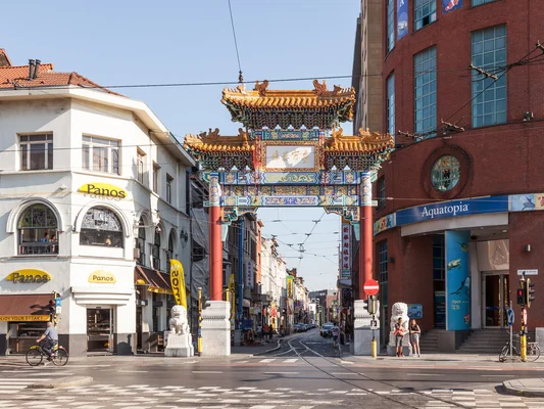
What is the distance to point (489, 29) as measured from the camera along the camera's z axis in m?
36.2

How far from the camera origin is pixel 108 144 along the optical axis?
38.2 m

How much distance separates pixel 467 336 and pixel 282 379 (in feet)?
60.3

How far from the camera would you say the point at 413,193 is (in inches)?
1518

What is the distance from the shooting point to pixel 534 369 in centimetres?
2659

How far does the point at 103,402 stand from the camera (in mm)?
16875

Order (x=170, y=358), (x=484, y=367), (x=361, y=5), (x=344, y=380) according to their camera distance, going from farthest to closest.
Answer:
(x=361, y=5), (x=170, y=358), (x=484, y=367), (x=344, y=380)

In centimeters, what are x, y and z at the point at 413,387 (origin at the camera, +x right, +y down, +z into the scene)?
(361, 464, 1980)

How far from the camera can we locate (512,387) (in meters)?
19.1

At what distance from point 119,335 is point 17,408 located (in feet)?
70.5

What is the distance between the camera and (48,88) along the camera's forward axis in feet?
118

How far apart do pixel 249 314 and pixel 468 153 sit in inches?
1711

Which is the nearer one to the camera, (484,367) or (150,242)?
(484,367)

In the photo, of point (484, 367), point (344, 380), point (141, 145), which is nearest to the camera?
point (344, 380)

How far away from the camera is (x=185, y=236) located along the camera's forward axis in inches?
2000

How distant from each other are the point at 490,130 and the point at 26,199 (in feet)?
71.3

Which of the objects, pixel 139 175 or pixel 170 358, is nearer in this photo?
pixel 170 358

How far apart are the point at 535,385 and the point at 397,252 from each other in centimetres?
2119

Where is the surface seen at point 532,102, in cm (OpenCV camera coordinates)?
(1144, -446, 3422)

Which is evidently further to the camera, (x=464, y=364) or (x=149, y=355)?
(x=149, y=355)

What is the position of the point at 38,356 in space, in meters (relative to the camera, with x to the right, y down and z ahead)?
(-9.62, 6.24, 31.87)

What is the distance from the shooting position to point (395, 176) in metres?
40.2

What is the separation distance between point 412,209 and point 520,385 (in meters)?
19.5
